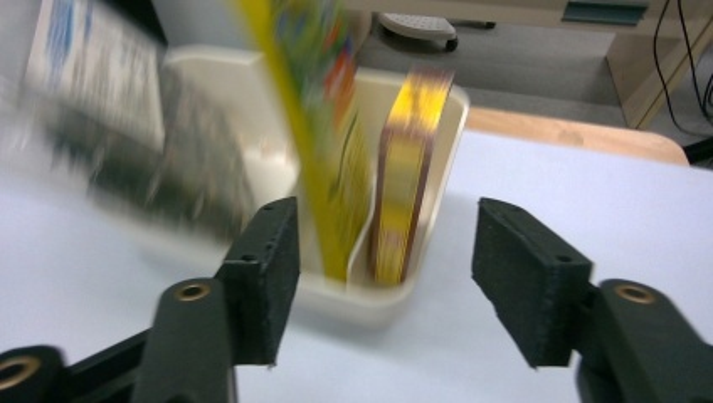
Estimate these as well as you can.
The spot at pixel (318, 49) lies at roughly sixteen centimetres from the camera.
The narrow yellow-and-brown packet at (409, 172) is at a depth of seventeen centimetres.
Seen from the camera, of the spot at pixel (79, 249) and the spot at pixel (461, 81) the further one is the spot at pixel (461, 81).
